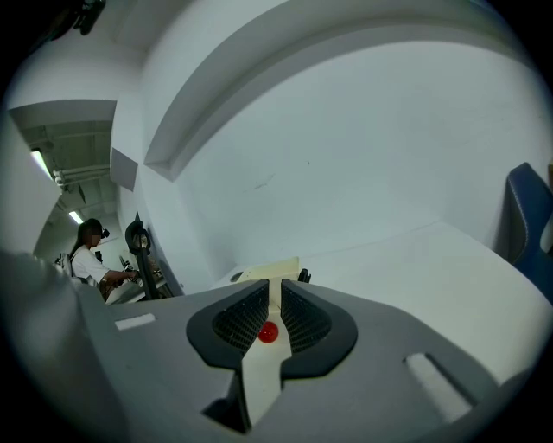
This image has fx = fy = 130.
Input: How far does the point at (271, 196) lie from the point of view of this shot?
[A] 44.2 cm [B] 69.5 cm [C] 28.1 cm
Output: A
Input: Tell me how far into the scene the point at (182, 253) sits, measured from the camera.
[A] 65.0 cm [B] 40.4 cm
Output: A
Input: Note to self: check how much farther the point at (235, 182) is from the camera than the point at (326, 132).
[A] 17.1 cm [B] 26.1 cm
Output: A
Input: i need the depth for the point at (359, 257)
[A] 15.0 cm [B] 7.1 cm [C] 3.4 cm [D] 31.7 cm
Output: D
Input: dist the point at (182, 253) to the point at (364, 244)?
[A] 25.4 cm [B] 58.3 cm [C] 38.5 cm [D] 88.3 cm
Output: D
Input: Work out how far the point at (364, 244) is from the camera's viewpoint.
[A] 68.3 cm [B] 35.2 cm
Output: B
